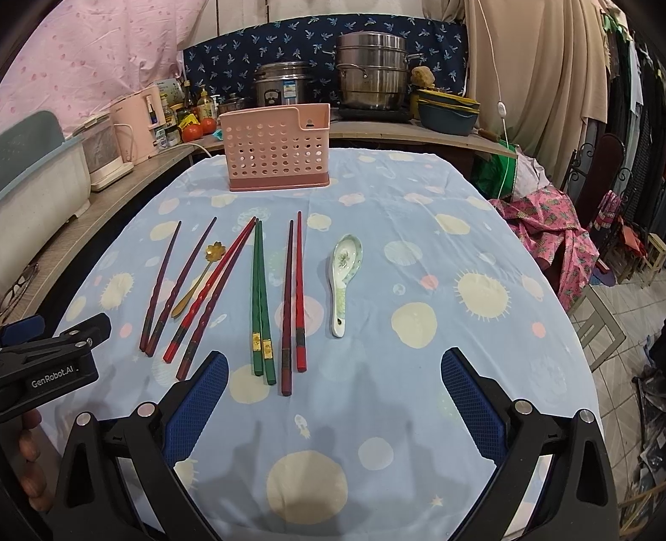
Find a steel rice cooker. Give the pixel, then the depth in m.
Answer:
(282, 90), 0.833 m

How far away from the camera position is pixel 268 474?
13.0cm

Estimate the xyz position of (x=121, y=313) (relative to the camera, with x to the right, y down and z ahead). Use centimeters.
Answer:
(-25.0, 4.7, 23.3)

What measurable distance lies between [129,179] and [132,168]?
0.281 ft

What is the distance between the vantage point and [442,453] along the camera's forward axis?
13.7cm

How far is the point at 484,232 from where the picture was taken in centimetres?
33.5

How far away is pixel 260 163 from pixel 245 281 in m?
0.241

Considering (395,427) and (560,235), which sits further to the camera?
(560,235)

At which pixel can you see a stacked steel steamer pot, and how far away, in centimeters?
[373, 73], 71.7 centimeters

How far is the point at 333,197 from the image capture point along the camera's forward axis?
0.403m

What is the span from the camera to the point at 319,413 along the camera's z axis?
16.7cm

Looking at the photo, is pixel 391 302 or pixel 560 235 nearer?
pixel 391 302

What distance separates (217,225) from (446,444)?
0.375m

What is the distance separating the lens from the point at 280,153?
40.0 cm

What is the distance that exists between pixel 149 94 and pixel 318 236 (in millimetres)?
777

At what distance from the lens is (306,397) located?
17.7 cm

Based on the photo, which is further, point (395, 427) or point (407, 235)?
point (407, 235)

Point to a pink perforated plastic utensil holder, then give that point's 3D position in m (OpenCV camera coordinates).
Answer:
(277, 152), at (-0.091, -0.196, 0.399)

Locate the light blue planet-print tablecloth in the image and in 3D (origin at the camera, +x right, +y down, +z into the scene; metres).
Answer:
(462, 232), at (0.180, -0.054, 0.334)

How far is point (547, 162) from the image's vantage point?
0.906 m

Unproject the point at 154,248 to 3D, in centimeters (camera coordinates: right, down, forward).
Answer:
(-26.4, -3.5, 32.3)
